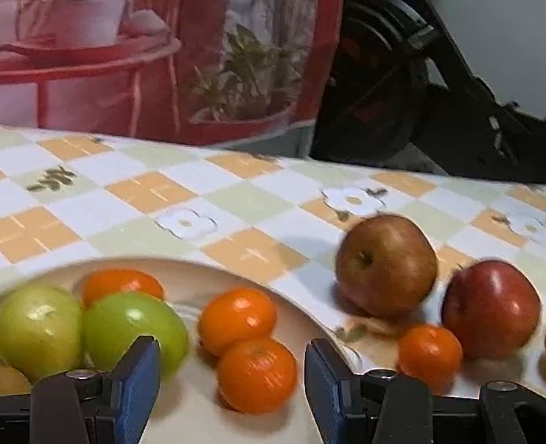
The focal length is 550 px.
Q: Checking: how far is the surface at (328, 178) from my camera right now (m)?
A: It's 0.509 meters away.
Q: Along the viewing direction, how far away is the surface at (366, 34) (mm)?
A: About 1378 millimeters from the camera.
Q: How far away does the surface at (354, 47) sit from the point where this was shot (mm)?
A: I'd estimate 1415 millimeters.
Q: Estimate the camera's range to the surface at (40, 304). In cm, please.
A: 23.3 centimeters, roughly.
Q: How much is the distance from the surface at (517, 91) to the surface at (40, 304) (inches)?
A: That's roughly 58.7 inches.
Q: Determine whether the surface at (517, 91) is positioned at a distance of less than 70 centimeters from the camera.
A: no
